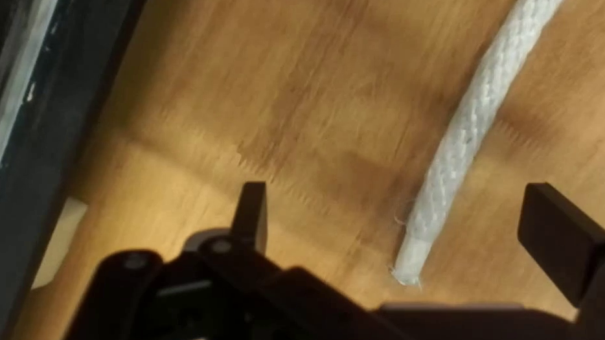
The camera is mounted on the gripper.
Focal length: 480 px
What's nearer the camera in this picture, the point at <278, 214> or the point at <79, 4>?
a. the point at <278, 214>
b. the point at <79, 4>
-> b. the point at <79, 4>
How far into the scene is the point at <597, 9>, counting from the camera?
a. 20.7 cm
b. 14.7 cm
-> a. 20.7 cm
What distance separates the point at <518, 262> from the camera?
a. 15.6 cm
b. 24.0 cm
-> b. 24.0 cm
how far is the point at <518, 262> from the point at <278, 214> in real life
a. 12.4 cm
b. 19.5 cm
-> a. 12.4 cm
What depth does the camera see the point at <323, 197> at?
a. 4.9 cm
b. 24.6 cm
c. 14.3 cm
d. 8.3 cm
-> b. 24.6 cm
Depth of the point at <494, 221> from the viewer?
a. 10.9 cm
b. 23.7 cm
c. 51.3 cm
d. 111.0 cm
-> b. 23.7 cm
Guess how far the point at <152, 184> is from the lens.
a. 108.8 cm
b. 52.9 cm
c. 25.7 cm
d. 223.8 cm
-> c. 25.7 cm
